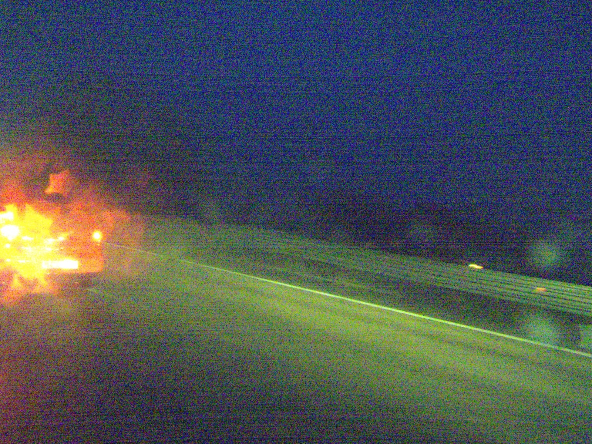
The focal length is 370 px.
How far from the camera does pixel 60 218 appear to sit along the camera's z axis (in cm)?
483

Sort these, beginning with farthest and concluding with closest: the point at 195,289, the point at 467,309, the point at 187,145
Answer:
the point at 187,145, the point at 467,309, the point at 195,289

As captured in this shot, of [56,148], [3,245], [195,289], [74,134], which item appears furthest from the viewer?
[74,134]

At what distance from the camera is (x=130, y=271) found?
5438mm

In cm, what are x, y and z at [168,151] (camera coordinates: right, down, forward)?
(-1487, -785, 4326)

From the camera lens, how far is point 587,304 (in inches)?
359

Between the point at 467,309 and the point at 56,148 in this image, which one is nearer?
the point at 467,309

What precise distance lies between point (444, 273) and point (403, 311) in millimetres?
3263

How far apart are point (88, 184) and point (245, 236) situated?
91.7 feet

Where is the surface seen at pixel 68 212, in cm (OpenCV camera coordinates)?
(-301, -12, 492)

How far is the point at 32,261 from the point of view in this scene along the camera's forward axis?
4.62 metres

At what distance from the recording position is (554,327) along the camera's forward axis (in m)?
9.38

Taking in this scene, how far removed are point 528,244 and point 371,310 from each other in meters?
7.64

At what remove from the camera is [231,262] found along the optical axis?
49.4ft

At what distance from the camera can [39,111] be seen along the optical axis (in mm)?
38714

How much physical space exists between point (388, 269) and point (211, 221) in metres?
9.77

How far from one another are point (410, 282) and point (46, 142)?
33.8m

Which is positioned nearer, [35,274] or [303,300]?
[35,274]

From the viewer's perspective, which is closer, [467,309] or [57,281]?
[57,281]

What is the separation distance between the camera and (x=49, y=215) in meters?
4.84

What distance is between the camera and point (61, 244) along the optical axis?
4.69 meters

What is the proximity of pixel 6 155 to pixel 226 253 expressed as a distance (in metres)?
64.8

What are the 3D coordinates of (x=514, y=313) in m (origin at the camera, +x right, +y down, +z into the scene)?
(6.21, 2.52, 10.19)
